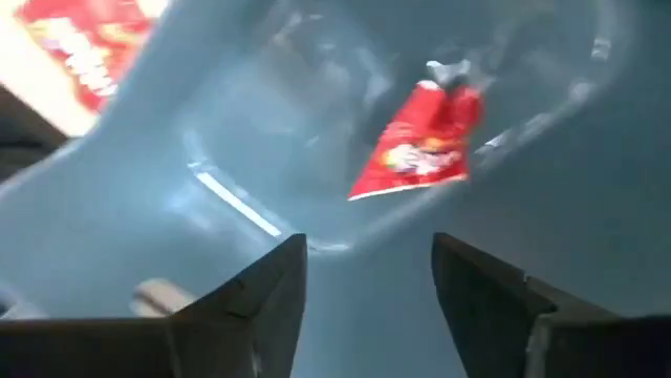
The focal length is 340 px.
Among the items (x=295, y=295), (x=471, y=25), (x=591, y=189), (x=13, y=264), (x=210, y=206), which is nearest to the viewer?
(x=295, y=295)

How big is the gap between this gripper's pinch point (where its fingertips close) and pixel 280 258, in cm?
3.6

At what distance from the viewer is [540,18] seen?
0.167m

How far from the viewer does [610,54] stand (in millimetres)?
174

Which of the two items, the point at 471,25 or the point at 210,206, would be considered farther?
the point at 210,206

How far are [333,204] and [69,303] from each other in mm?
150

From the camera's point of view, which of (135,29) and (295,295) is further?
(135,29)

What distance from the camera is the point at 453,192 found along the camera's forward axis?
0.710 feet

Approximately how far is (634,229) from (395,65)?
130 mm

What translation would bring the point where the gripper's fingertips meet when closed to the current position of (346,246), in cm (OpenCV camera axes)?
(-0.8, 2.4, 14.4)

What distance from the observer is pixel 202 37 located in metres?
0.187

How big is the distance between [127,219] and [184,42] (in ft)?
0.334

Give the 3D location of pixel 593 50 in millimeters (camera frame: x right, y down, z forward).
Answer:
(129, -71, 173)

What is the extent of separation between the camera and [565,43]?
17.2 centimetres

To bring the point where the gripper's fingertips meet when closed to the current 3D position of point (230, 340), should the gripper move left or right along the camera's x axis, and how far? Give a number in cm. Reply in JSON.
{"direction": "left", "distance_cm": 2.7}

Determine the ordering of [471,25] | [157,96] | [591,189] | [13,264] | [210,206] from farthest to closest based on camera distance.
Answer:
[210,206]
[157,96]
[471,25]
[591,189]
[13,264]

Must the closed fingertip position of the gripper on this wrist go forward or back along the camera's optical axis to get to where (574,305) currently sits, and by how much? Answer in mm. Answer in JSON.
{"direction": "back", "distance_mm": 47}

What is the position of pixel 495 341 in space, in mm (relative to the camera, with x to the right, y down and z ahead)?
(32, 32, 70)

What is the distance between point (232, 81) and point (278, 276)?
157mm

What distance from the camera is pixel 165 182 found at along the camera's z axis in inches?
8.15

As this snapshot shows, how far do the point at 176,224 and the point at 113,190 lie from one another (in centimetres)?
4.4

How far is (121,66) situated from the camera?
0.630 ft

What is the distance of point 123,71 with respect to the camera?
0.634 ft

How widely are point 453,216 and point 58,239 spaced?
19.9 centimetres

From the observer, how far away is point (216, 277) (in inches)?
8.10

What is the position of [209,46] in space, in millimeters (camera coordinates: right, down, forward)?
(-75, -80, 189)

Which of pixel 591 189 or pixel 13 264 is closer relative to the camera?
pixel 13 264
